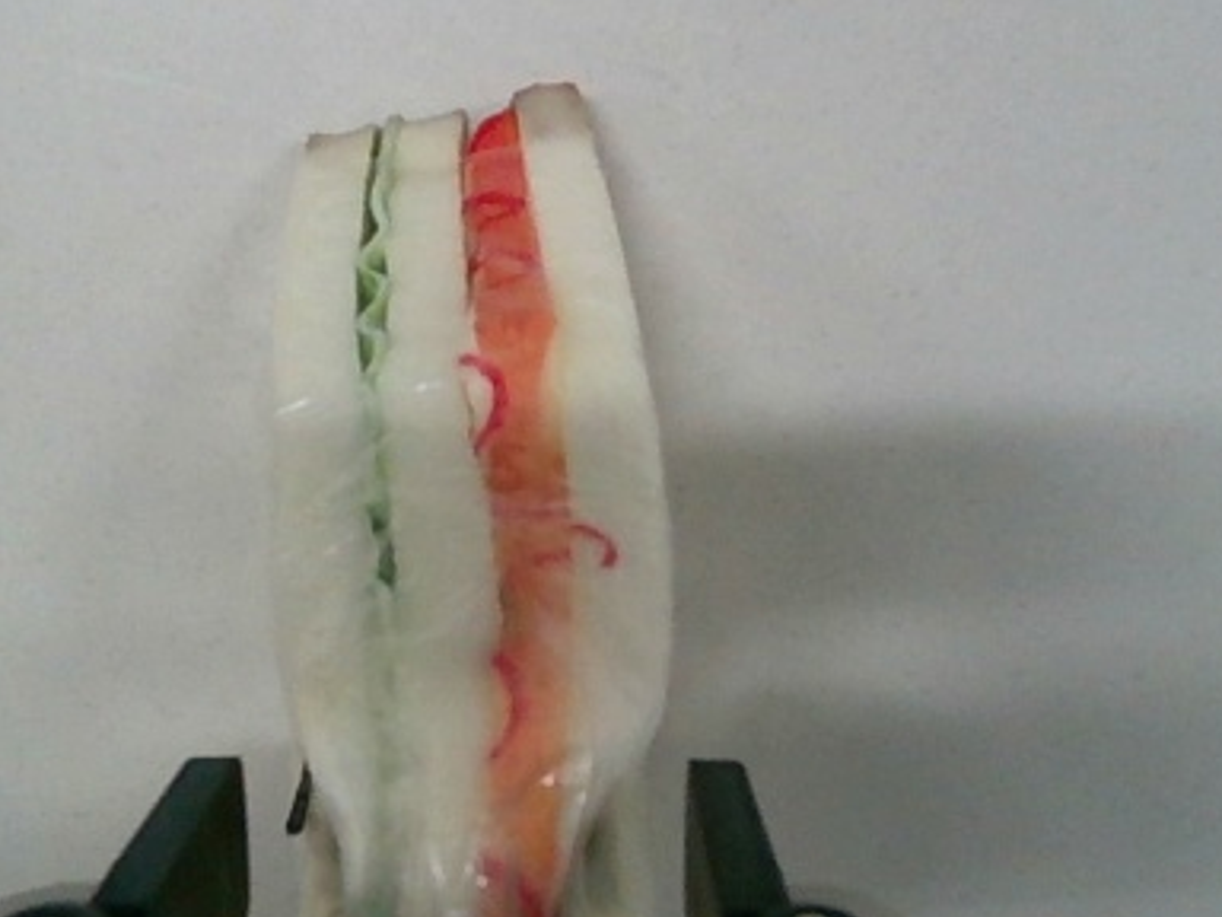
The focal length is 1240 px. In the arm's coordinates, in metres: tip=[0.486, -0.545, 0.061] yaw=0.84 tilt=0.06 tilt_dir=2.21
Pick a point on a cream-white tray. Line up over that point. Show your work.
Cream-white tray: at (1067, 116)
Spot straight below the gripper: (471, 813)
Gap right in the picture ≈ 0.098 m
Gap up in the picture ≈ 0.097 m
Picture right, in the arm's axes = (cos(yaw), sin(yaw)) = (cos(0.84), sin(0.84)) = (0.667, 0.745)
Picture up, in the arm's axes = (-sin(yaw), cos(yaw)) = (-0.745, 0.667)
Move = gap right · picture right + gap up · picture up = 0.098 · (0.667, 0.745) + 0.097 · (-0.745, 0.667) = (-0.007, 0.138) m
Target = tip + move = (0.486, -0.545) + (-0.007, 0.138) = (0.479, -0.407) m
Length of the move = √((-0.007)² + 0.138²) = 0.138 m
Lined up before the move (within 0.02 m)? 0.138 ≥ 0.02, so no
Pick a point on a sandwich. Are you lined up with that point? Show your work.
Sandwich: at (478, 561)
Spot straight below the gripper: (471, 813)
Gap right in the picture ≈ 0.002 m
Gap up in the picture ≈ 0.037 m
Picture right, in the arm's axes = (cos(yaw), sin(yaw)) = (cos(0.84), sin(0.84)) = (0.667, 0.745)
Picture up, in the arm's axes = (-sin(yaw), cos(yaw)) = (-0.745, 0.667)
Move = gap right · picture right + gap up · picture up = 0.002 · (0.667, 0.745) + 0.037 · (-0.745, 0.667) = (-0.026, 0.026) m
Target = tip + move = (0.486, -0.545) + (-0.026, 0.026) = (0.460, -0.519) m
Length of the move = √((-0.026)² + 0.026²) = 0.037 m
Lined up (within 0.02 m)? 0.037 ≥ 0.02, so no
